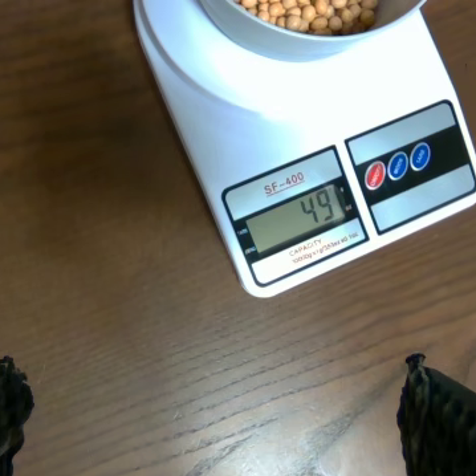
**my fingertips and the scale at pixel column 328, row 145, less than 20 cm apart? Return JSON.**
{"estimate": true}

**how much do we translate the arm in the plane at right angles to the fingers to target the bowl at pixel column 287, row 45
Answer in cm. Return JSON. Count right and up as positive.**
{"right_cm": 2.9, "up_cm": 6.6}

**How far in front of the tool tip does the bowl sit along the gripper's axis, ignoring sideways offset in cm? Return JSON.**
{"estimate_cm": 11.9}

